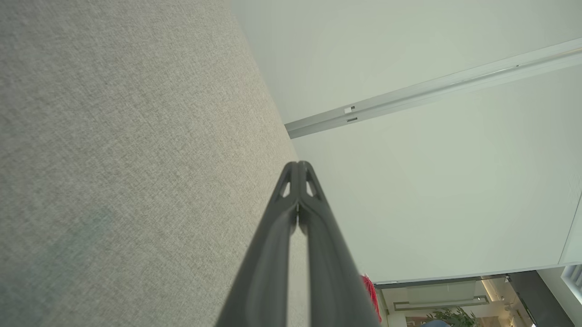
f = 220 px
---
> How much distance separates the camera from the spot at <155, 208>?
6 in.
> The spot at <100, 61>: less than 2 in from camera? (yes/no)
No.
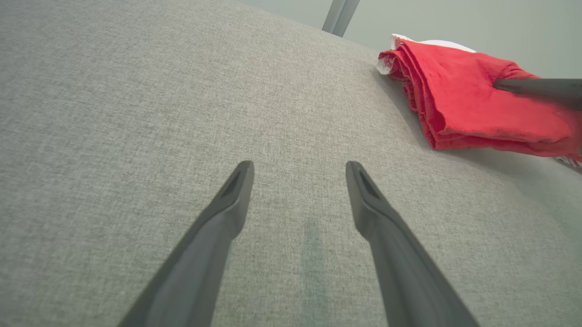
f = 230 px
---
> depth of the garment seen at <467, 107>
8 in.
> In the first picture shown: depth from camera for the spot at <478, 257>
37 in.
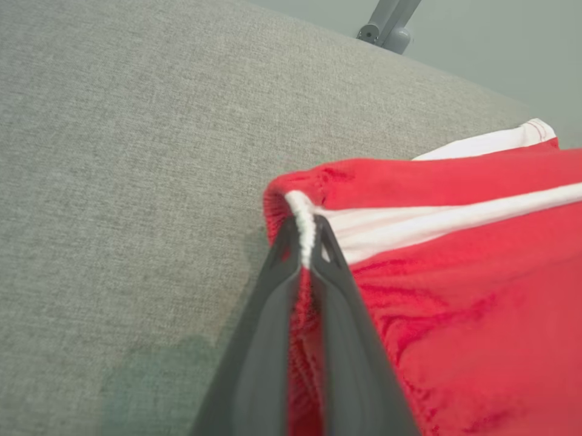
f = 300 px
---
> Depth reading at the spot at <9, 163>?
5 in.
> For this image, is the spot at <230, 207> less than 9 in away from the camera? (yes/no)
Yes.
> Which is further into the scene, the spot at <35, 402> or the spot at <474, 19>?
The spot at <474, 19>.
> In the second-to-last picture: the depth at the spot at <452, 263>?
6 in.
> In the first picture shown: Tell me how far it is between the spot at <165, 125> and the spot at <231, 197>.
4 in.
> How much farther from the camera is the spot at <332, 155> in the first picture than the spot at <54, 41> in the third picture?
26 in.
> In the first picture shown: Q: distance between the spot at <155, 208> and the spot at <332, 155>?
28 in.
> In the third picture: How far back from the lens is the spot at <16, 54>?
6 in.
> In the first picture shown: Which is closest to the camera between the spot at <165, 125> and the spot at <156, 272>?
The spot at <156, 272>.
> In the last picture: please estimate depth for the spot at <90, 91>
6 in.
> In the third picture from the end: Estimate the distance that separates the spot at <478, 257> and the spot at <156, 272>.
50 in.
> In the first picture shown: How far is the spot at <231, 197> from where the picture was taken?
9 in.
